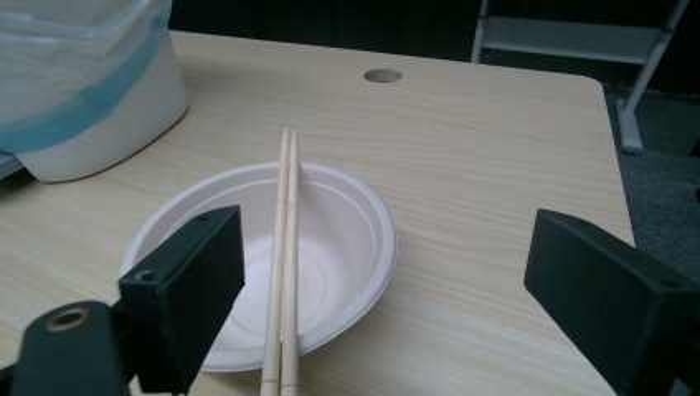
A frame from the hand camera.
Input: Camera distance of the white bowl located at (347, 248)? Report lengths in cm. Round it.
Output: ~22 cm.
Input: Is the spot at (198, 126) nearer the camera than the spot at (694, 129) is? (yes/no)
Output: Yes.
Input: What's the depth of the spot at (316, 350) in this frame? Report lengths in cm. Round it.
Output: ~18 cm.
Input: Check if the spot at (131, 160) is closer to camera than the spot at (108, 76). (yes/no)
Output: No.
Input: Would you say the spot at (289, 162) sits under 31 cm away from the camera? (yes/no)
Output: Yes.
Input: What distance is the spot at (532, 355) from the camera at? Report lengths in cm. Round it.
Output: ~17 cm.
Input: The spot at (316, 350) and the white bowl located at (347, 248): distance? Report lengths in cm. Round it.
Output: ~6 cm.
